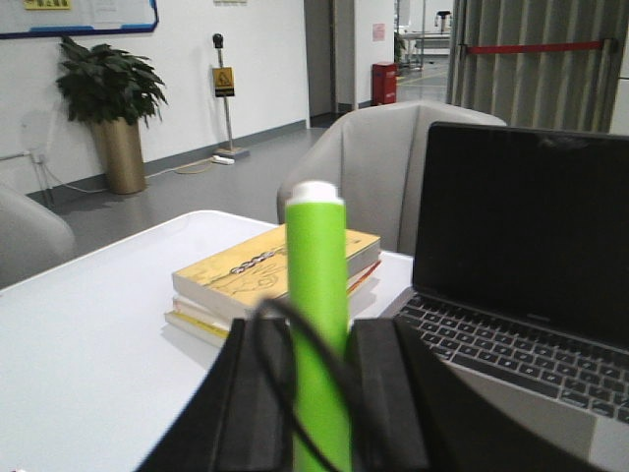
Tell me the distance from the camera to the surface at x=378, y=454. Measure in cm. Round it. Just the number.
8
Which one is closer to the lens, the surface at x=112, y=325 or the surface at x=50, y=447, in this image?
surface at x=50, y=447
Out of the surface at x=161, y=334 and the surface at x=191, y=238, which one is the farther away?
surface at x=191, y=238
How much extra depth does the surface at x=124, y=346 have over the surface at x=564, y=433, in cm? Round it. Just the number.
15
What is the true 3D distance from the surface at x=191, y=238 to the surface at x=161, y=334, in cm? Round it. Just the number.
27
